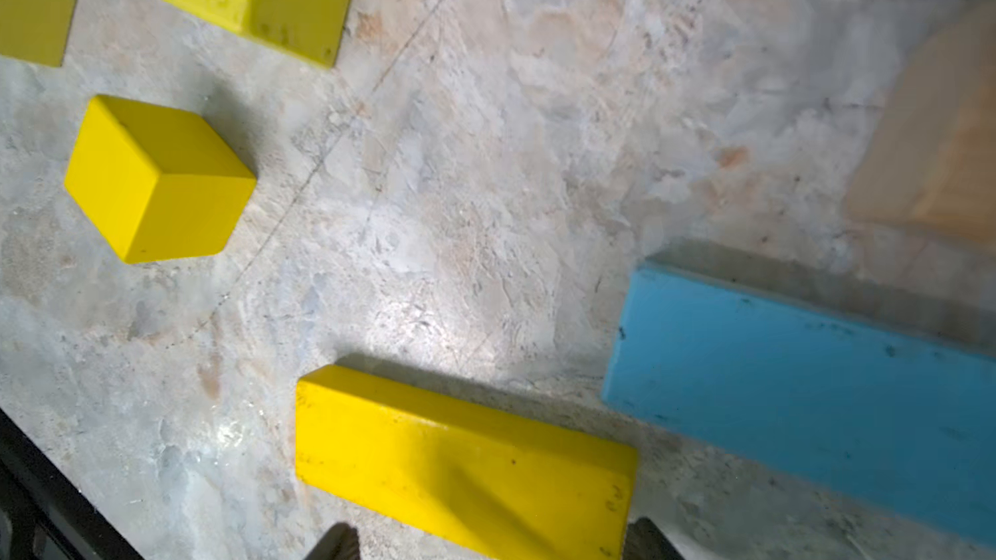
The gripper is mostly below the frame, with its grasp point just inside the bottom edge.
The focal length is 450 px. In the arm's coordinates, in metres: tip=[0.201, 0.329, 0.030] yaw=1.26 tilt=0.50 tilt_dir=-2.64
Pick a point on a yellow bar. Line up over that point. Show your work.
Yellow bar: pixel (460, 483)
Where the gripper would land: (495, 517)
Error right in the image: about -0.008 m
Error up in the image: about 0.007 m
Image right, in the arm's axes = (cos(yaw), sin(yaw)) = (cos(1.26), sin(1.26)) = (0.306, 0.952)
Image up, in the arm's axes = (-sin(yaw), cos(yaw)) = (-0.952, 0.306)
Move = error right * image right + error up * image up = -0.008 * (0.306, 0.952) + 0.007 * (-0.952, 0.306) = (-0.009, -0.005) m
New position = tip + move = (0.201, 0.329) + (-0.009, -0.005) = (0.192, 0.324) m
Distance to move = sqrt((-0.009)^2 + (-0.005)^2) = 0.010 m
Lined up before moving (within 0.02 m)? 0.010 < 0.02, so yes
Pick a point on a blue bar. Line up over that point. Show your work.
Blue bar: pixel (853, 406)
Where the gripper would land: (495, 517)
Error right in the image: about 0.066 m
Error up in the image: about 0.035 m
Image right, in the arm's axes = (cos(yaw), sin(yaw)) = (cos(1.26), sin(1.26)) = (0.306, 0.952)
Image up, in the arm's axes = (-sin(yaw), cos(yaw)) = (-0.952, 0.306)
Move = error right * image right + error up * image up = 0.066 * (0.306, 0.952) + 0.035 * (-0.952, 0.306) = (-0.013, 0.074) m
New position = tip + move = (0.201, 0.329) + (-0.013, 0.074) = (0.188, 0.403) m
Distance to move = sqrt((-0.013)^2 + 0.074^2) = 0.075 m
Lined up before moving (within 0.02 m)? 0.075 >= 0.02, so no
